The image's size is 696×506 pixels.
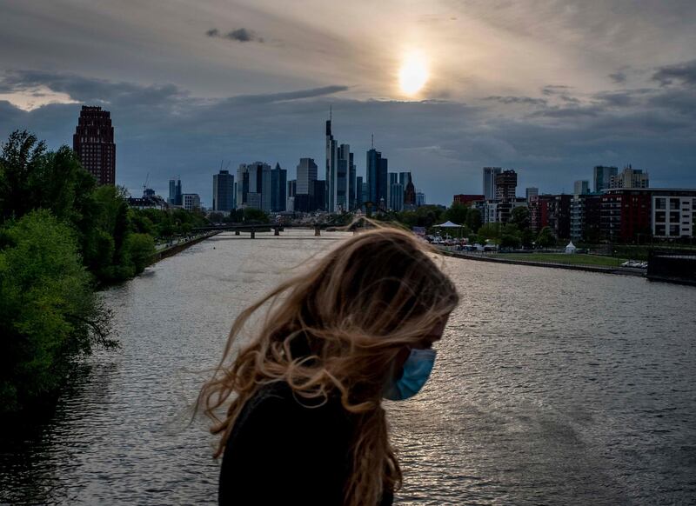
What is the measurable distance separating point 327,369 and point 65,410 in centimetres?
1896

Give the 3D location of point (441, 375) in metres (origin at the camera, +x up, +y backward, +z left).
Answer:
(-3.60, -23.39, -2.75)

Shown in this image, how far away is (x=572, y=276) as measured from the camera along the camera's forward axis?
6538 centimetres

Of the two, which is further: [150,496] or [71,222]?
[71,222]

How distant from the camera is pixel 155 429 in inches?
683

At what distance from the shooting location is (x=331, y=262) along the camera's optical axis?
180cm

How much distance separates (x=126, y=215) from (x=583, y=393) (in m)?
45.9

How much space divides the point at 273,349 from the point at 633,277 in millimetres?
68094

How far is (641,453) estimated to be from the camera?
16.1m

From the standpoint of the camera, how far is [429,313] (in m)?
1.72

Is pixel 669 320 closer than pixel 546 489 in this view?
No

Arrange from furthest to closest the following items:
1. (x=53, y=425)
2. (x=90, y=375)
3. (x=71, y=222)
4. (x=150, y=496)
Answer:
1. (x=71, y=222)
2. (x=90, y=375)
3. (x=53, y=425)
4. (x=150, y=496)

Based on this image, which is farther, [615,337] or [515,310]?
[515,310]

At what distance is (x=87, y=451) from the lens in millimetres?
15828

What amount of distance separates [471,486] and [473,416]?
4473 mm

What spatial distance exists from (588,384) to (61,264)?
607 inches

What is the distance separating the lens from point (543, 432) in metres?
17.3

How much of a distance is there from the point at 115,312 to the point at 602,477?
27.1m

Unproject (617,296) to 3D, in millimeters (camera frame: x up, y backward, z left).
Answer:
(-2637, -48625, -16486)

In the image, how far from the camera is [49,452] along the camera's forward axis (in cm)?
1582

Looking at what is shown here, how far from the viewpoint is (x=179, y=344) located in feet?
92.4

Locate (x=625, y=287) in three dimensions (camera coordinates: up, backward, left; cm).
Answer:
(-241, -5562, -1947)

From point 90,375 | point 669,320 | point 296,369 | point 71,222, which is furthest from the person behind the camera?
point 71,222
